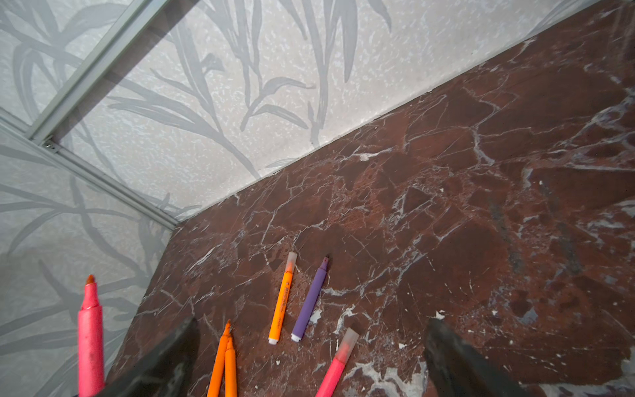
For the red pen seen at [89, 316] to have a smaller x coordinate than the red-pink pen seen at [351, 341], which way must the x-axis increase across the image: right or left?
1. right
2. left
1

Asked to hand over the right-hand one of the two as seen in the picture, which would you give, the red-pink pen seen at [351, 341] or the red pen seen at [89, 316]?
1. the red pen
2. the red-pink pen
2

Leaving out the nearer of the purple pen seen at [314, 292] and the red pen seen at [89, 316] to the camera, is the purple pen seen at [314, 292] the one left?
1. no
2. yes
2

